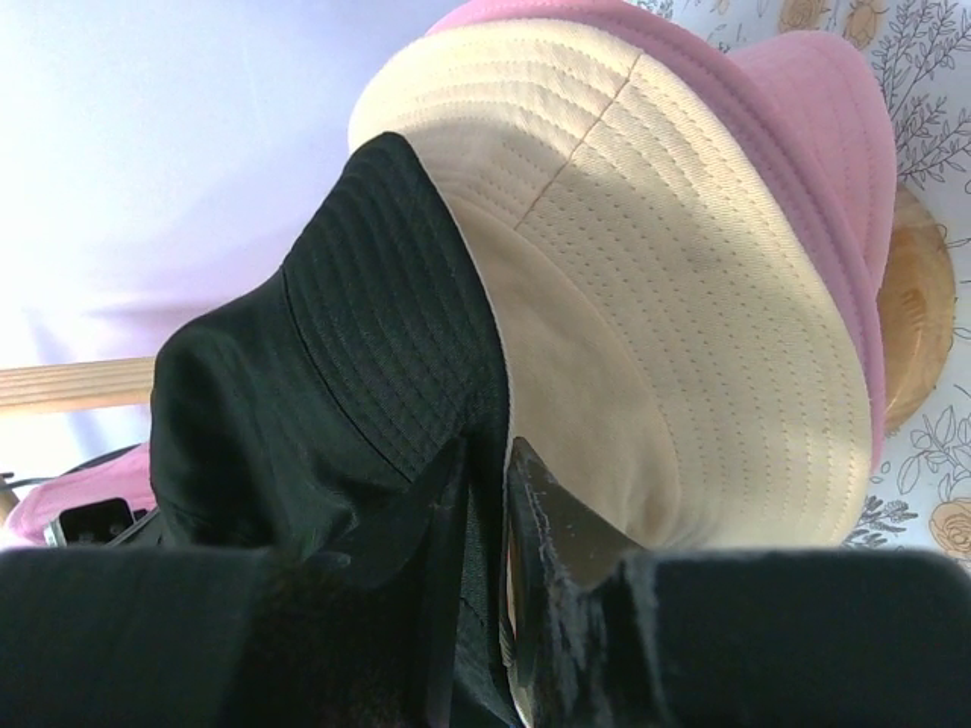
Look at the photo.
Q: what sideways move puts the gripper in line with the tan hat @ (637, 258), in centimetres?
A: 3.7 cm right
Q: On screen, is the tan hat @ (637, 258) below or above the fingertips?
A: above
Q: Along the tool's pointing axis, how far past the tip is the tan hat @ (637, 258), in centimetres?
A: 3.3 cm
